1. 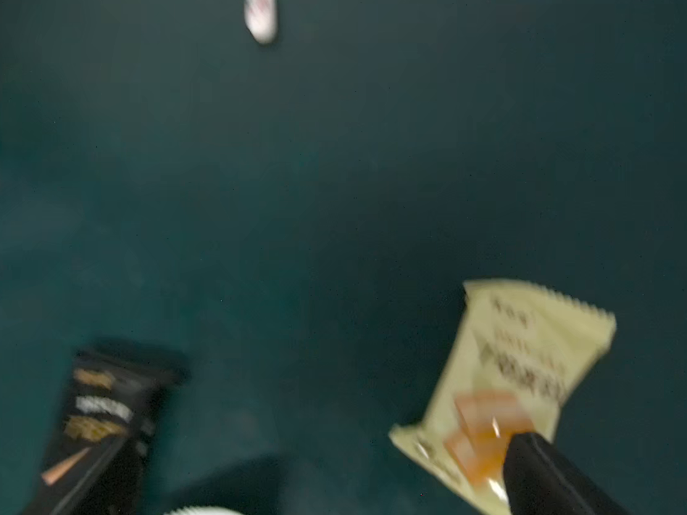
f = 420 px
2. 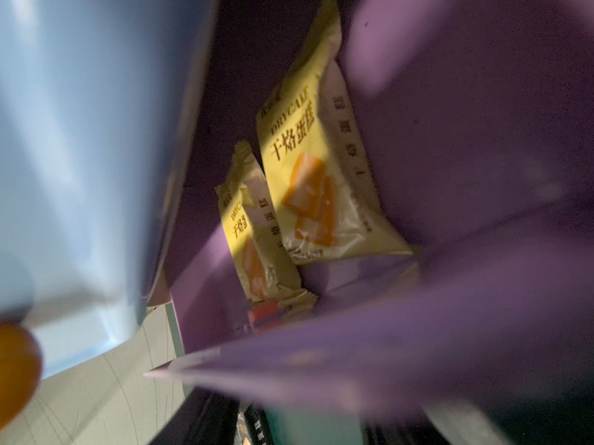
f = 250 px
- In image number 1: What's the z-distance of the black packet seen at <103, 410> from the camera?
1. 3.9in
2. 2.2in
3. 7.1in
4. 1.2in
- 3
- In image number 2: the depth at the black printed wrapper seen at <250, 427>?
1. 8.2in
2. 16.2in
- 1
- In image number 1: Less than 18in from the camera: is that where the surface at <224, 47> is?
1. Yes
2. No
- 1
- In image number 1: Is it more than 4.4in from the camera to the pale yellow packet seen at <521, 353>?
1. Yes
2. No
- 1
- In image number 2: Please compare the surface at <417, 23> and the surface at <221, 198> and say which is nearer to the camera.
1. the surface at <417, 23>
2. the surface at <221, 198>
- 1
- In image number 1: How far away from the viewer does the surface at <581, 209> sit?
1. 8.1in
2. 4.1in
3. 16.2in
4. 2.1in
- 1
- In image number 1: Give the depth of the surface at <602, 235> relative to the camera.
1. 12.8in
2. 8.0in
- 2
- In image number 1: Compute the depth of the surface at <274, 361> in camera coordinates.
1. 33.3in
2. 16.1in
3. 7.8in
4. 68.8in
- 3
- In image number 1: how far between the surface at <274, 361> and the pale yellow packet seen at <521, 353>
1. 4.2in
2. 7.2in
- 1
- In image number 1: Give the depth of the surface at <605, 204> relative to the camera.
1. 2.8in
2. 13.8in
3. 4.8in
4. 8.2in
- 4
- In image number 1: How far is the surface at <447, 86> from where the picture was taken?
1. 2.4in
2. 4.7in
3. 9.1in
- 3
